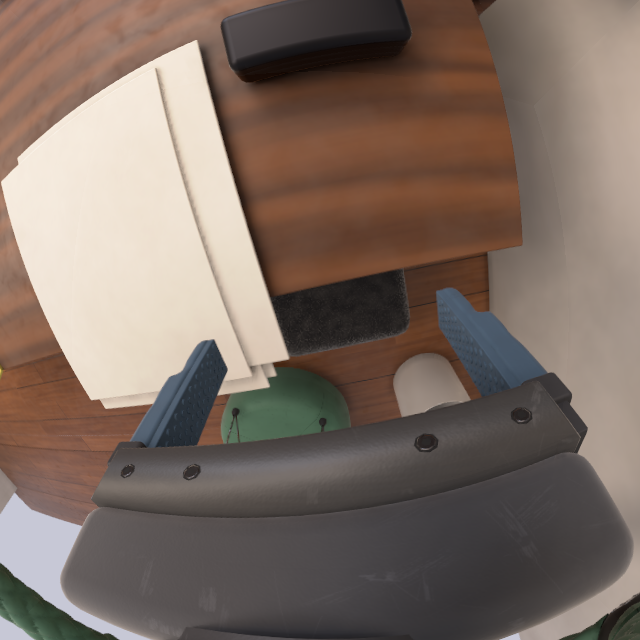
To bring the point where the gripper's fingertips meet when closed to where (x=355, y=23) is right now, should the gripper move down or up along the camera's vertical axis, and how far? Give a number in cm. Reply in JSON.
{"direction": "up", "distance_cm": 20.2}

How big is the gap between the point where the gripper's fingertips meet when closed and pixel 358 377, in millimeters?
1135

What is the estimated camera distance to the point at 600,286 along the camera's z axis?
46.9 centimetres

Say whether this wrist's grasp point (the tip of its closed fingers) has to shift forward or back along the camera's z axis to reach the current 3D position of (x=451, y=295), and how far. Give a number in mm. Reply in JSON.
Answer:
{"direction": "back", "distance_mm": 21}

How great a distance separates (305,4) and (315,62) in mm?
48

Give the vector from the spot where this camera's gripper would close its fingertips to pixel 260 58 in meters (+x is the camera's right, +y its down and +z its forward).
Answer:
(-0.042, -0.180, 0.004)

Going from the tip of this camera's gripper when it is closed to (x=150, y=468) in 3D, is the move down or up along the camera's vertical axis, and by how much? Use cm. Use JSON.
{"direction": "down", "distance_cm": 3.0}

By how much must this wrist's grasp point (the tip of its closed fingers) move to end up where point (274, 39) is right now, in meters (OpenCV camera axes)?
(-0.033, -0.191, -0.003)

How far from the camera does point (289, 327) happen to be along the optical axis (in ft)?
3.01

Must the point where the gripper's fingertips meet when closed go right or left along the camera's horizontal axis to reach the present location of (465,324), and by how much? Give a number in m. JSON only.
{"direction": "right", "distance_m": 0.052}

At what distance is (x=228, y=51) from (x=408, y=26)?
0.12 meters

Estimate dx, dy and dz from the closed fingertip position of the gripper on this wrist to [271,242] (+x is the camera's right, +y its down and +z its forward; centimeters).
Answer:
(-4.3, -7.1, 10.3)

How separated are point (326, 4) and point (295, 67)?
56 millimetres

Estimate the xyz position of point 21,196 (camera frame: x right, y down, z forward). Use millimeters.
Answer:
(-325, -134, 216)

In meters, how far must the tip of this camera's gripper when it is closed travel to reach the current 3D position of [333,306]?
0.74

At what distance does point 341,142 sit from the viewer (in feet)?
0.72

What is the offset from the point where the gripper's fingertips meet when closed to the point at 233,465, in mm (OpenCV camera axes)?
(-21, 25, -91)

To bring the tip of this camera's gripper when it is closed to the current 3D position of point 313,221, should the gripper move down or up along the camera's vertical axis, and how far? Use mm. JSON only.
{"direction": "up", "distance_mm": 86}

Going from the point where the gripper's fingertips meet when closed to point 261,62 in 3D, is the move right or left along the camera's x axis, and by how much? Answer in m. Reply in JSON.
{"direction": "left", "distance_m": 0.042}

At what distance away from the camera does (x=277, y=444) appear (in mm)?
65
